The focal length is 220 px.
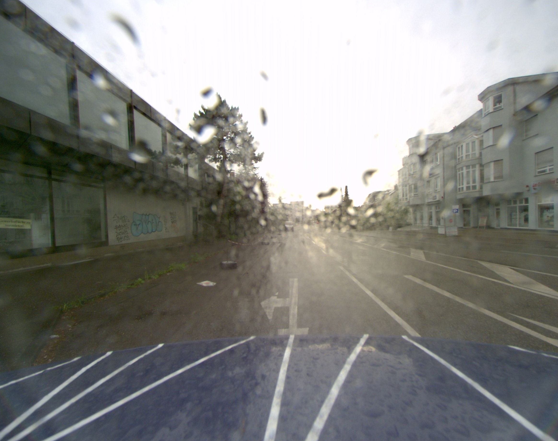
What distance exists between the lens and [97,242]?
421 inches

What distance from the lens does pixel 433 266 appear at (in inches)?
285

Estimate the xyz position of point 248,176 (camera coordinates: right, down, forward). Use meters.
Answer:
(-4.35, -6.51, 32.86)

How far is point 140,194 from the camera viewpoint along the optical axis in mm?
12514

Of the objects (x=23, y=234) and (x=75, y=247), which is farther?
(x=75, y=247)

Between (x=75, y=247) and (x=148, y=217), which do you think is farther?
(x=148, y=217)

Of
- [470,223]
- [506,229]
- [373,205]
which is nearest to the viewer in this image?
[506,229]

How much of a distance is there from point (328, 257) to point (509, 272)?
6.16 meters

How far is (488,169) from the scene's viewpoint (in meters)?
17.8

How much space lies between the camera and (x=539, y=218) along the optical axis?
15.1 m

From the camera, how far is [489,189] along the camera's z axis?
17.6 meters

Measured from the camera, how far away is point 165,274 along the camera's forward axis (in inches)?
287

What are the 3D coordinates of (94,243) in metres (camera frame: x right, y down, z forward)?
(-8.15, 1.04, 10.30)

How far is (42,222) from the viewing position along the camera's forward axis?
7874 millimetres

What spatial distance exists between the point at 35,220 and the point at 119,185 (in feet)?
12.4

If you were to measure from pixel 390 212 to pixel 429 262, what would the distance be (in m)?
34.1

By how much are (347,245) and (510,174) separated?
14.7 metres

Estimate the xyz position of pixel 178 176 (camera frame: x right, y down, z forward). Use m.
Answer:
(-5.99, -2.66, 13.72)

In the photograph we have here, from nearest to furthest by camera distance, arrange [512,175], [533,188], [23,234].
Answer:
[23,234] → [533,188] → [512,175]

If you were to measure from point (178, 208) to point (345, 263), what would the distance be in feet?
42.3

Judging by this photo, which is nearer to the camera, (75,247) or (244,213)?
(75,247)

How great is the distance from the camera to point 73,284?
613 cm

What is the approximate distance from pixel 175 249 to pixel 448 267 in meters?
13.9
